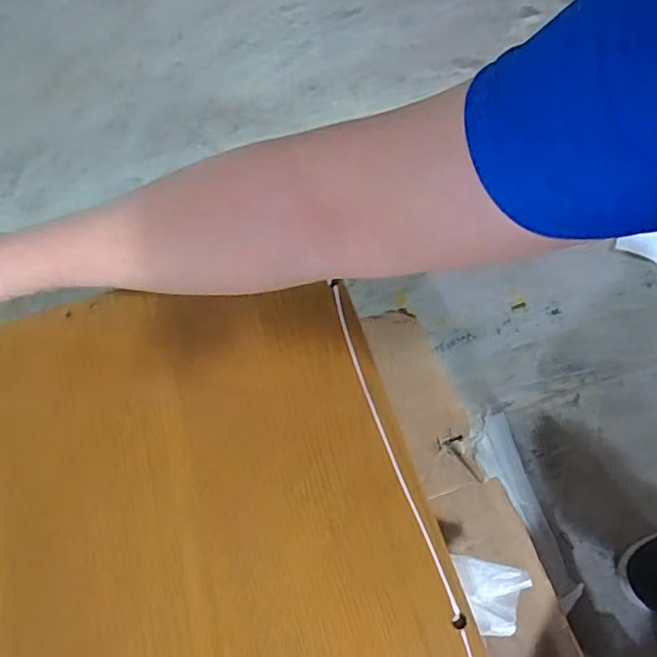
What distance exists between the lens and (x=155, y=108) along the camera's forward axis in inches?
38.13

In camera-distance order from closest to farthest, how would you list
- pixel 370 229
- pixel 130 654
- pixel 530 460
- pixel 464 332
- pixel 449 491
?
pixel 370 229, pixel 130 654, pixel 449 491, pixel 530 460, pixel 464 332

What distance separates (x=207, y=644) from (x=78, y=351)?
24.4 cm

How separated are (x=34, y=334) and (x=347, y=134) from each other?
315mm

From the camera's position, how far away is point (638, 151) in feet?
0.632

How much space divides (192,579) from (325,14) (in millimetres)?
1023

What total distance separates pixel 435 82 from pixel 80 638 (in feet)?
3.061

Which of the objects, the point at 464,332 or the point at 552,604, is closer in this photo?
the point at 552,604

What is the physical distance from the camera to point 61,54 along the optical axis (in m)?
1.045

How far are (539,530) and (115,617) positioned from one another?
1.382 ft

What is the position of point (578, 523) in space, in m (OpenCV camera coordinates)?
(0.278, 0.217, 0.568)

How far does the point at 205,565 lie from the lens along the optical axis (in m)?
0.361

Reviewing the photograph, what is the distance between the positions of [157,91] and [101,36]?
7.03 inches

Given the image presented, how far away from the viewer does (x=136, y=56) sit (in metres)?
1.058

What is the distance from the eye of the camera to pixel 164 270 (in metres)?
0.347

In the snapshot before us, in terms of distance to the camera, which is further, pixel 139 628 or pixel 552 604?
pixel 552 604

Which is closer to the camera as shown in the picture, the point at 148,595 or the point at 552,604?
the point at 148,595

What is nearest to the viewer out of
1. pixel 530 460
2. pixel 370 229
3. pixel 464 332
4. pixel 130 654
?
pixel 370 229

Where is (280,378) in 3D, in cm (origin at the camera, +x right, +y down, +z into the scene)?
(-3.5, 4.1, 42.8)

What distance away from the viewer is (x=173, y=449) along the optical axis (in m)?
0.411

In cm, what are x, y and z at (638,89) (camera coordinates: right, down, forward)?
(10.5, -8.0, 18.4)

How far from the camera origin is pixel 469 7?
1081 mm

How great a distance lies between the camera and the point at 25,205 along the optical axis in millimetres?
875
